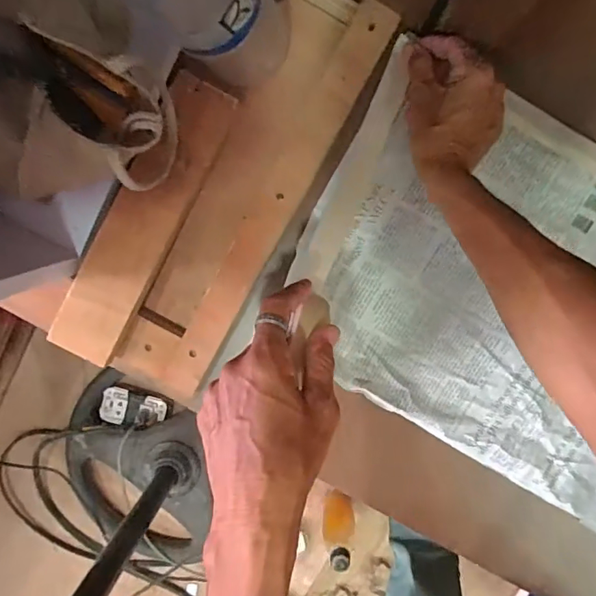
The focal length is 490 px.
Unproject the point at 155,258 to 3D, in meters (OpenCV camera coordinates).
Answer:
(-0.133, -0.037, 0.464)

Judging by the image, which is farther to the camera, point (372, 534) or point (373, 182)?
point (372, 534)

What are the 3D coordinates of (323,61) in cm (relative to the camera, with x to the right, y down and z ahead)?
(2.3, -21.6, 44.8)

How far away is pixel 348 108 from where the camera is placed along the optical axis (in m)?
0.45

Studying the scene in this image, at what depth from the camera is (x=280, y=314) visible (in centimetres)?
30.4

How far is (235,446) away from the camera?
10.67 inches

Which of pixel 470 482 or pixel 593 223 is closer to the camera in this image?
pixel 593 223

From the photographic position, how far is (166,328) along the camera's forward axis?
0.49m

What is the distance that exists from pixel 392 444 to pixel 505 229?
0.28m

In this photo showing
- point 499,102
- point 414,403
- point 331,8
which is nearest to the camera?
point 499,102

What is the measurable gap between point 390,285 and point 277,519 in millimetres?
282

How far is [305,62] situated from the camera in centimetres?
44.8

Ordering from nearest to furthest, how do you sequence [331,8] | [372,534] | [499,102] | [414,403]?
[499,102]
[331,8]
[414,403]
[372,534]

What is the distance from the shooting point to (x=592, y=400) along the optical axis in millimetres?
254

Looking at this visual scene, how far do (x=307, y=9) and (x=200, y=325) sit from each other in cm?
30.8

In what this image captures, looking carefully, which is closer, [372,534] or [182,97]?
[182,97]

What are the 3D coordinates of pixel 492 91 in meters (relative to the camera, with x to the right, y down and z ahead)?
(0.153, -0.162, 0.382)

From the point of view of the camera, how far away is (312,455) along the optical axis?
0.897ft

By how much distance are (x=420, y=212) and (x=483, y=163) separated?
0.07m

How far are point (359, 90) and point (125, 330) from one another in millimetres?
312

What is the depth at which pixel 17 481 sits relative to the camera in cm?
97.7

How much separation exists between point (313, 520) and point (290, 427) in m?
0.77

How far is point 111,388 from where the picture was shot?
92.2 cm
